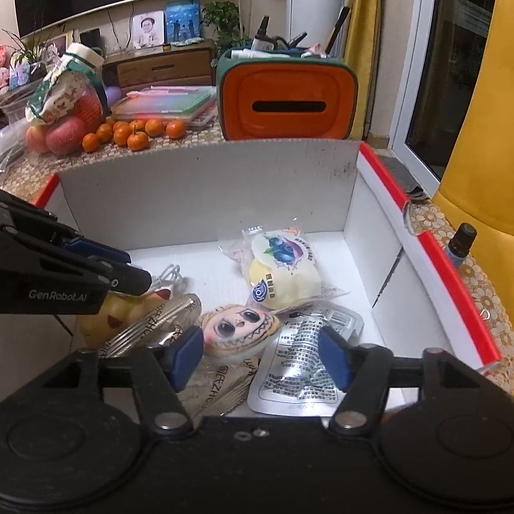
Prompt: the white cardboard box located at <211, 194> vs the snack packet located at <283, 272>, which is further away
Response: the white cardboard box

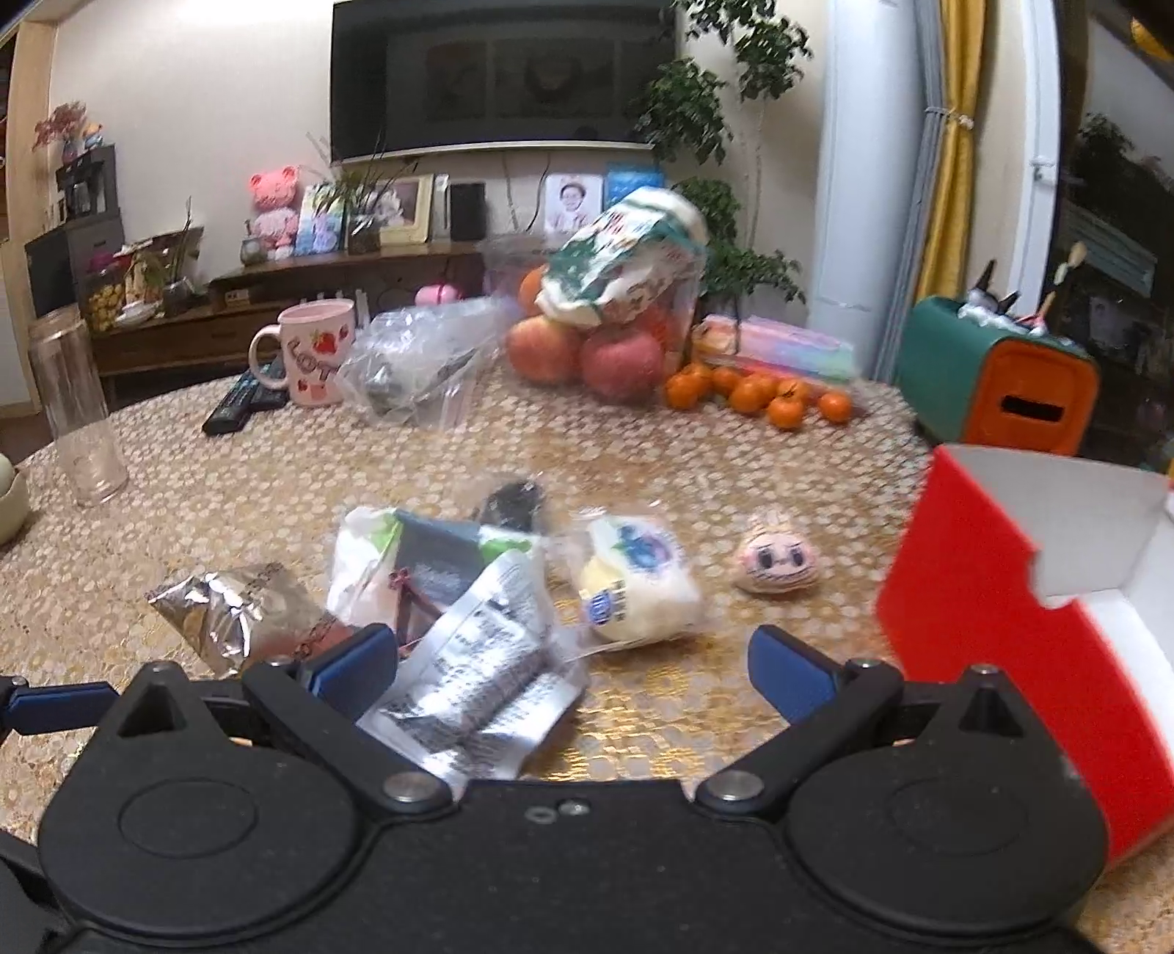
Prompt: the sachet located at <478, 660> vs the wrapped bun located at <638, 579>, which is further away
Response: the wrapped bun

